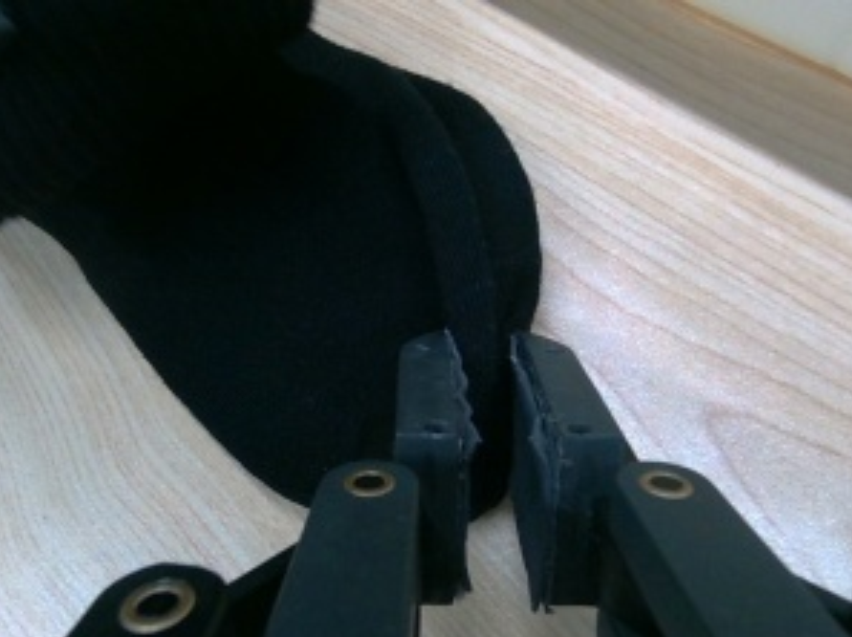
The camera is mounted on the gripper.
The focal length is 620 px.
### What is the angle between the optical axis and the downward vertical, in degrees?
27 degrees

